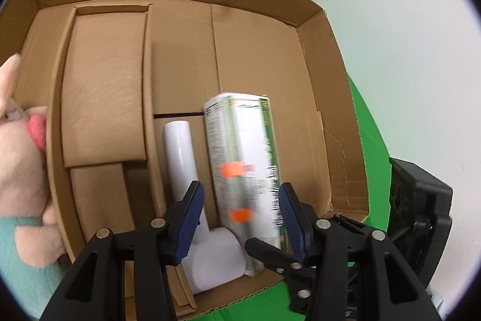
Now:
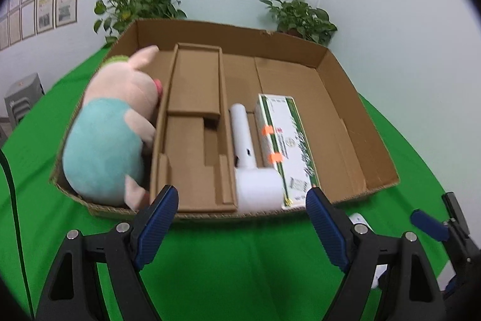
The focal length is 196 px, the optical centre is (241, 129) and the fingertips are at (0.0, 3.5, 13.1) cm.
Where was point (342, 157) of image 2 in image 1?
[312, 169]
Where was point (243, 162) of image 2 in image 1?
[195, 240]
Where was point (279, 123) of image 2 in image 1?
[247, 154]
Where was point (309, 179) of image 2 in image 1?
[277, 232]
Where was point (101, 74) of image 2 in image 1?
out of view
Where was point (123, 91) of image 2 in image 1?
out of view
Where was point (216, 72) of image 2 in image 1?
[138, 64]
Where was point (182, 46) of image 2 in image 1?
[83, 11]
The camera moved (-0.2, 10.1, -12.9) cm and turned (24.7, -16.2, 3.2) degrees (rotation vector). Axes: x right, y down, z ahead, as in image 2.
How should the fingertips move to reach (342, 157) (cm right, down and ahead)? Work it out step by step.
In image 1: (312, 169)
Lens distortion: large, but it has little effect on this depth
Without the rotation = (312, 169) rotated by (-24.7, 16.2, -3.2) degrees = (419, 285)
Shift in y = 285 - 157 = 128 px
Pixels from centre = 285 - 129 = 156 px
Depth = (focal length · move down - pixels from centre · move ahead) / shift = (196 · 10.1 - 156 · (-12.9)) / 128 = (1979.6 - (-2012.4)) / 128 = 3992 / 128 = 31.2 cm
Right of the camera ≈ 17.9 cm
Down from the camera ≈ 4.9 cm
From the fingertips = (right, down, depth) - fingertips = (17.9, 4.9, 31.2) - (0.0, 3.5, 13.1) = (17.9, 1.4, 18.1) cm
Is that point where the fingertips would close? no
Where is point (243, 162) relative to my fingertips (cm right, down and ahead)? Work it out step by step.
In image 1: (195, 240)
Lens distortion: large, but it has little effect on this depth
Without the rotation = (195, 240) rotated by (-24.7, 16.2, -3.2) degrees = (256, 396)
Shift in y = 396 - 162 = 234 px
Pixels from centre = 396 - 129 = 267 px
Depth = (focal length · move down - pixels from centre · move ahead) / shift = (196 · 10.1 - 267 · (-12.9)) / 234 = (1979.6 - (-3444.3)) / 234 = 5423.9 / 234 = 23.2 cm
Right of the camera = (x - centre x) · depth / focal length = (243 - 241) · 23.2 / 196 = 0.2 cm
Down from the camera = (y - centre y) · depth / focal length = (162 - 129) · 23.2 / 196 = 3.9 cm
From the fingertips = (right, down, depth) - fingertips = (0.2, 3.9, 23.2) - (0.0, 3.5, 13.1) = (0.2, 0.4, 10.1) cm
Is that point where the fingertips would close? no
